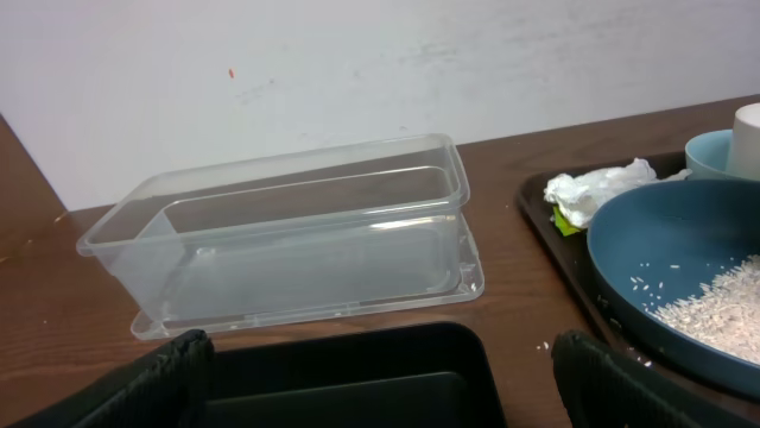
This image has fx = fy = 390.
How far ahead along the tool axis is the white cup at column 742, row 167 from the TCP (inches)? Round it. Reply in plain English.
I'd say 10 inches.
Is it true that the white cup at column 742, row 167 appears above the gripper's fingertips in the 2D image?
Yes.
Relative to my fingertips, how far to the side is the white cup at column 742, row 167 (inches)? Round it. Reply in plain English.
I'd say 12 inches right.
